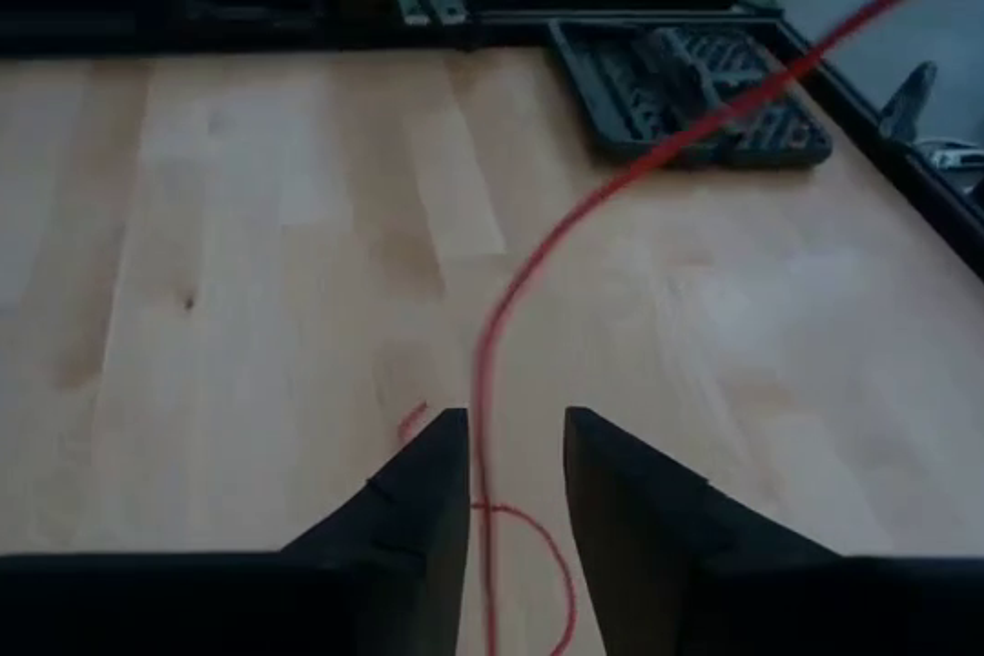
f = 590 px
> How far above or below the gripper's pointing line is the dark tool tray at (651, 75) in the wrist camera image? Give it in centimeters. Round it.
8 cm up
> Does the dark tool tray lie left or right of the jaws?
right
> Along the gripper's pointing direction, how far is the fingertip plane from the dark tool tray? Give it in centimeters. Round it.
40 cm
